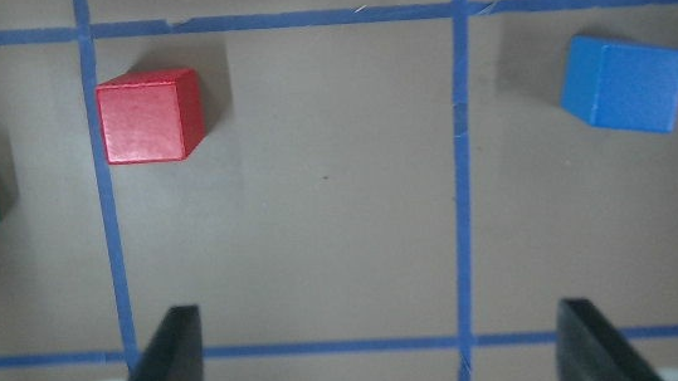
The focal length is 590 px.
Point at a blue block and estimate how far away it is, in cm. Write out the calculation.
Location: (622, 84)
Opposite edges: (617, 128), (630, 43)
Size in pixels = √((630 - 617)² + (128 - 43)²) = 86 px
True size ≈ 4.9 cm
Distance from the camera = focal length × true size / size in pixels = 590 × 4.9 / 86 = 33.6 cm
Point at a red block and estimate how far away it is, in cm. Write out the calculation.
Location: (151, 116)
Opposite edges: (101, 122), (201, 112)
Size in pixels = √((201 - 101)² + (122 - 112)²) = 100 px
True size ≈ 6.3 cm
Distance from the camera = focal length × true size / size in pixels = 590 × 6.3 / 100 = 37.2 cm
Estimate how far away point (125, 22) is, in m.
0.382
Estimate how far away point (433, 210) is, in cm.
40.5
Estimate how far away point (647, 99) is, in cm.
33.4
